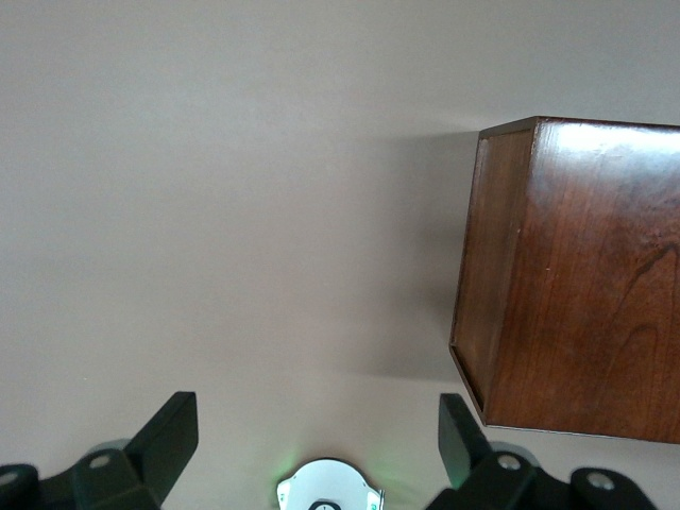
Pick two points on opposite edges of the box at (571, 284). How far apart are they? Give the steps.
Real size: about 34.1 cm
Edge pixels: (561, 430), (584, 120)
Size in the image = sqrt((584 - 561)^2 + (430 - 120)^2) = 311 px
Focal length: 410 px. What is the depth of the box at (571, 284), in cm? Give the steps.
Distance from the camera = focal length * real size / size in the image = 410 * 34.1 / 311 = 45.0 cm
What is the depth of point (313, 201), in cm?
63.8
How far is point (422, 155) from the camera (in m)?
0.614
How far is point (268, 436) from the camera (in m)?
0.738
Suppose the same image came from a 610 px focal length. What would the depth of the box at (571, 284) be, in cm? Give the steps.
Distance from the camera = focal length * real size / size in the image = 610 * 34.1 / 311 = 66.9 cm
